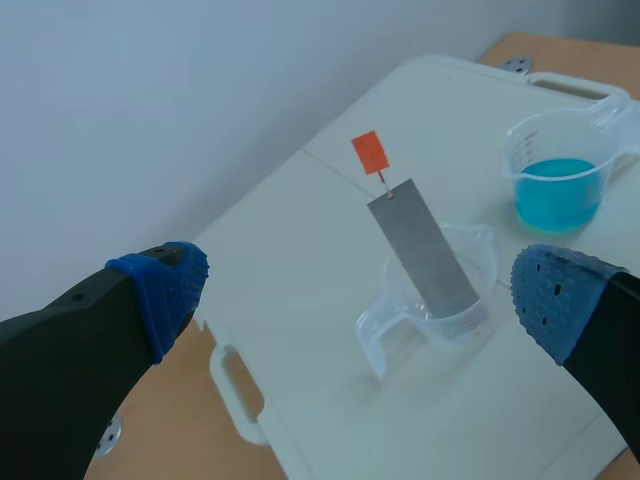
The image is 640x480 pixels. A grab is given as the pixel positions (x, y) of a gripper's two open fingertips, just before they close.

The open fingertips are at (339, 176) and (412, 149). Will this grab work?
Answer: Yes

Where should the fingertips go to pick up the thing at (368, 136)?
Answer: [[352, 160], [406, 169]]

